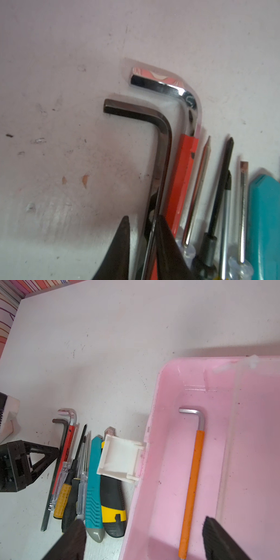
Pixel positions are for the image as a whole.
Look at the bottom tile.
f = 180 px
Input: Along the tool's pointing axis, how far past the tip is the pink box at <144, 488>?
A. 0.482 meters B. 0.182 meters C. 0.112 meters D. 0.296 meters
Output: C
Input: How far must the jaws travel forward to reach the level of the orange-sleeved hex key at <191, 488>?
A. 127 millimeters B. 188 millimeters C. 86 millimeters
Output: A
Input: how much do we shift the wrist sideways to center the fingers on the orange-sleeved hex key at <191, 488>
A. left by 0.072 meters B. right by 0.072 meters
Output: B
